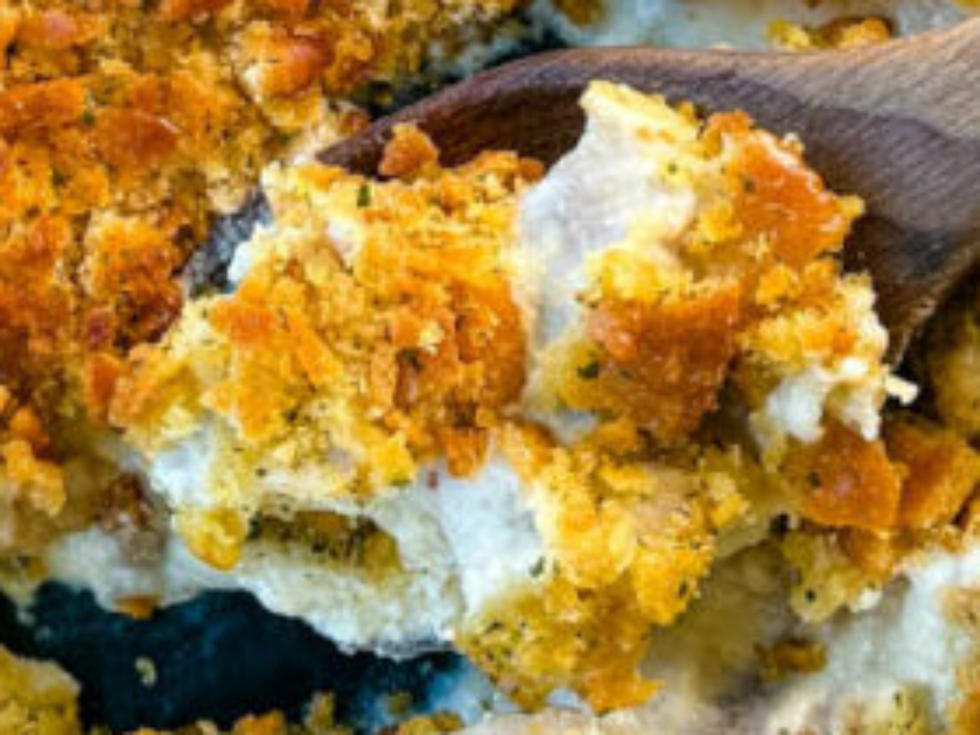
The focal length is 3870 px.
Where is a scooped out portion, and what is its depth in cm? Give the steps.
Location: (519, 393)
Edge pixels: (152, 488), (869, 299)
Apparent size = √((869 − 152)² + (488 − 299)²) = 741 px
Physical size ≈ 7.5 cm
Depth = focal length × physical size / apparent size = 3870 × 7.5 / 741 = 39.2 cm
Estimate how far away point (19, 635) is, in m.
0.438
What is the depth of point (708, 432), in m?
0.397
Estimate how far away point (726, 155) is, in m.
0.391
